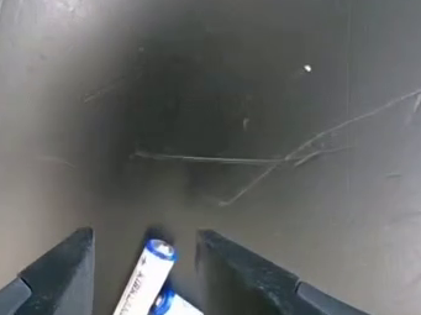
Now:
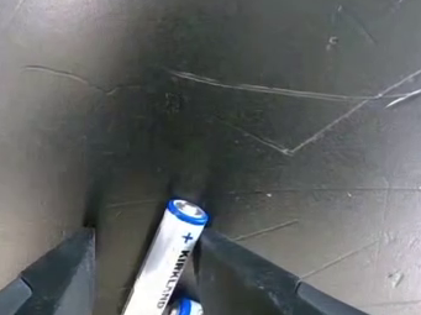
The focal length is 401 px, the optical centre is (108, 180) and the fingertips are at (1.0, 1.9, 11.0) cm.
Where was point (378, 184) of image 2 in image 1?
[299, 224]
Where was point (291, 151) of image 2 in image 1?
[228, 202]
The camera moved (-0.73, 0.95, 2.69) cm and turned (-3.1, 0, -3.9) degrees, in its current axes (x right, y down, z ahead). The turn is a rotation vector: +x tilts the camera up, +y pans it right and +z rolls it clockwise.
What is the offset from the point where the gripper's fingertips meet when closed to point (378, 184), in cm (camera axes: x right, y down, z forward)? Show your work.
Same point in image 1: (299, 224)
Lens distortion: small
Corrected for the turn = (299, 224) rotated by (3.1, 0, 3.9) degrees = (295, 215)
Disparity in x = 295 - 378 = -83 px
Pixels from centre = 295 - 108 = 187 px
Depth = (focal length * move right - pixels from centre * move ahead) / disparity = (401 * (-0.73) - 187 * 2.69) / (-83) = (-292.73 - 503.03) / (-83) = -795.76 / (-83) = 9.6 cm
Right of the camera = (x - centre x) * depth / focal length = (378 - 108) * 9.6 / 401 = 6.5 cm
Down from the camera = (y - centre y) * depth / focal length = (184 - 180) * 9.6 / 401 = 0.1 cm
Offset = (right, down, depth) - fingertips = (6.5, 0.1, 9.6) - (1.0, 1.9, 11.0) = (5.5, -1.8, -1.4) cm
Between the fingers? no
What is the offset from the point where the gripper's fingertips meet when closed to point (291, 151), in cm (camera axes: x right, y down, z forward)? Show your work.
Same point in image 1: (228, 202)
Lens distortion: small
Corrected for the turn = (228, 202) rotated by (3.1, 0, 3.9) degrees = (227, 188)
Disparity in x = 227 - 291 = -64 px
Pixels from centre = 227 - 108 = 119 px
Depth = (focal length * move right - pixels from centre * move ahead) / disparity = (401 * (-0.73) - 119 * 2.69) / (-64) = (-292.73 - 320.11) / (-64) = -612.84 / (-64) = 9.6 cm
Right of the camera = (x - centre x) * depth / focal length = (291 - 108) * 9.6 / 401 = 4.4 cm
Down from the camera = (y - centre y) * depth / focal length = (151 - 180) * 9.6 / 401 = -0.7 cm
Offset = (right, down, depth) - fingertips = (4.4, -0.7, 9.6) - (1.0, 1.9, 11.0) = (3.4, -2.6, -1.4) cm
Between the fingers? no
